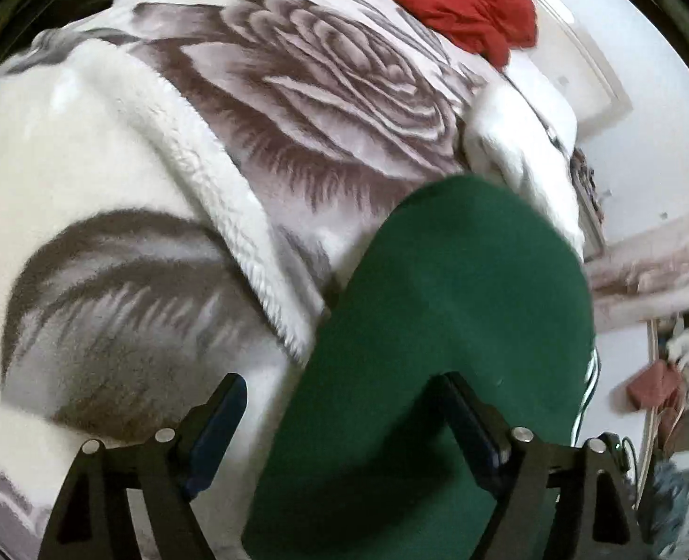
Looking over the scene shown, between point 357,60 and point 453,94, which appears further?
point 453,94

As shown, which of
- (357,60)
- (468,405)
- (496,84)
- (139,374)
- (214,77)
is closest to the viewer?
(468,405)

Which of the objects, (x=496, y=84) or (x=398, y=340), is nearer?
(x=398, y=340)

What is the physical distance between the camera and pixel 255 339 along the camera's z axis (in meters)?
0.157

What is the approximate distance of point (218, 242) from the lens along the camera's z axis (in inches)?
6.14

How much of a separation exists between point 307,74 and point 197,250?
8.35 inches

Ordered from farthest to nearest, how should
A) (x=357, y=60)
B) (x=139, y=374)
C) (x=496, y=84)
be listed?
(x=496, y=84), (x=357, y=60), (x=139, y=374)

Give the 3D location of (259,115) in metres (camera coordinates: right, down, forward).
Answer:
(-0.065, -0.129, 0.192)

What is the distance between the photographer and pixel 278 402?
15.5 centimetres

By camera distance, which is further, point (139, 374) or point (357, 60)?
point (357, 60)

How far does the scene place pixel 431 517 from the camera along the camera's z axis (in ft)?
0.285

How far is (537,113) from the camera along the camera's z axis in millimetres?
823

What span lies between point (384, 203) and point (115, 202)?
20.4 centimetres

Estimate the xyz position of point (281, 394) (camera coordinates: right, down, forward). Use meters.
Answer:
(-0.037, 0.067, 0.157)

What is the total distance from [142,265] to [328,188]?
14.0 cm

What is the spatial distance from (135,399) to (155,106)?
0.580ft

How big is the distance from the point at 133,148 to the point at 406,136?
10.49 inches

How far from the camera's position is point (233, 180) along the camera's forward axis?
14.9cm

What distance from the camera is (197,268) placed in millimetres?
147

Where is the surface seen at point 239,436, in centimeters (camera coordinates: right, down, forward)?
(-5.9, 8.6, 13.7)

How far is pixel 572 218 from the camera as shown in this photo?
1.115 ft

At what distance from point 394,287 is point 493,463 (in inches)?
3.79

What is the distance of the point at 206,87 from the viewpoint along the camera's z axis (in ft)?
0.566
